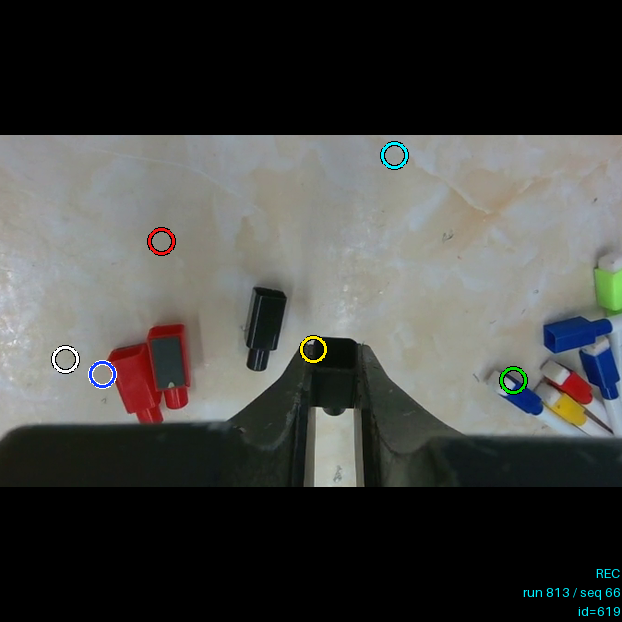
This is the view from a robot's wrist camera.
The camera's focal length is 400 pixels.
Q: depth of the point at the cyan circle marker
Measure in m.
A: 0.163
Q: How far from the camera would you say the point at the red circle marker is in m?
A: 0.153
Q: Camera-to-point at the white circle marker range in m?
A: 0.159
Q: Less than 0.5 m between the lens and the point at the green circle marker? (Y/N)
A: Y.
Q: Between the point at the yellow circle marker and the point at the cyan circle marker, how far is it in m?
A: 0.089
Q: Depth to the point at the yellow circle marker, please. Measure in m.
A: 0.136
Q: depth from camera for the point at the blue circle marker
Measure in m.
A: 0.165
